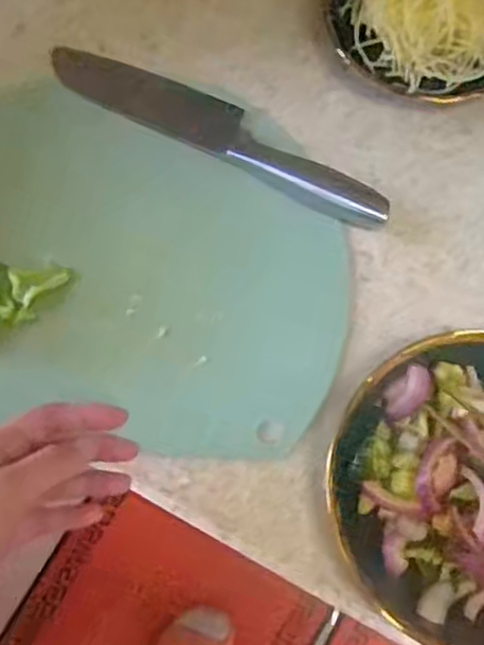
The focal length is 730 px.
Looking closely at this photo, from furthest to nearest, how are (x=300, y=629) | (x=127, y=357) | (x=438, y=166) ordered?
(x=300, y=629) > (x=438, y=166) > (x=127, y=357)

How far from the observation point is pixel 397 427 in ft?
1.51

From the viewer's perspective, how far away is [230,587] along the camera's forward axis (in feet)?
3.98

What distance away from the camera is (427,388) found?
1.520ft

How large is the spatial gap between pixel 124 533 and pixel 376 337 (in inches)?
34.24

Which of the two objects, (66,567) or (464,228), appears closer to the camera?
(464,228)

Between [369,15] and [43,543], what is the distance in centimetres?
95.3

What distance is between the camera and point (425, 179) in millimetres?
544

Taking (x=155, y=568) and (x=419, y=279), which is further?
(x=155, y=568)

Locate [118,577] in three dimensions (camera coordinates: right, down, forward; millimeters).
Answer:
(-204, 421, 1217)

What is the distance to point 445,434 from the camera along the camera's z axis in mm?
445

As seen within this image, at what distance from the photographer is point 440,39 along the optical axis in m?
0.55

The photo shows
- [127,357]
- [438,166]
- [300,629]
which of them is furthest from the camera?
[300,629]

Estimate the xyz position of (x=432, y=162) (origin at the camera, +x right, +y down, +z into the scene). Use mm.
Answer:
(146, -122, 549)

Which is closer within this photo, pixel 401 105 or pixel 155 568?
pixel 401 105

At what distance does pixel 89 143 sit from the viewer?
542mm

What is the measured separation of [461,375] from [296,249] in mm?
145

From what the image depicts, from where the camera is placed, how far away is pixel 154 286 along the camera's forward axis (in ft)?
1.67

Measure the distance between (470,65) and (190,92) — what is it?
0.22 m

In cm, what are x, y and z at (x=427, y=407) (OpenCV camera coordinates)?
(11.8, 5.4, 45.8)

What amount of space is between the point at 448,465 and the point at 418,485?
0.02m

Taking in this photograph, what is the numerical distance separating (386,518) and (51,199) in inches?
12.71

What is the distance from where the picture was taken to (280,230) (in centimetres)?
52.2
